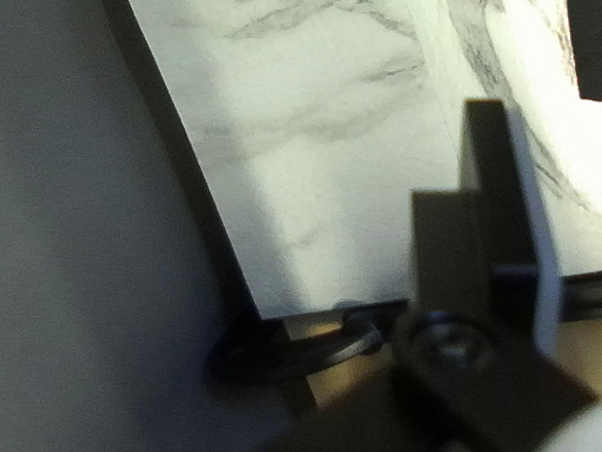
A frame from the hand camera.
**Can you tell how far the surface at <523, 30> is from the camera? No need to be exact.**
Approximately 53 centimeters.

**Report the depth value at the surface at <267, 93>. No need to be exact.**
It's roughly 60 centimeters from the lens.

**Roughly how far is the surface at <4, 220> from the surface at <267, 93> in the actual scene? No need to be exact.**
Roughly 16 centimeters in a straight line.

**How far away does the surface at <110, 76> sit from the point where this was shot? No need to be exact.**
About 62 centimeters.

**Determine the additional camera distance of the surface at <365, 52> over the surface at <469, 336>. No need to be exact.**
Around 46 centimeters, I think.

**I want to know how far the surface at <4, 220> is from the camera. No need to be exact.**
Its depth is about 54 centimeters.

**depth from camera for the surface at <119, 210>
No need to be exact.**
About 61 centimeters.

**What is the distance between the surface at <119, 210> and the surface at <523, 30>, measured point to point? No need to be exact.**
Close to 25 centimeters.

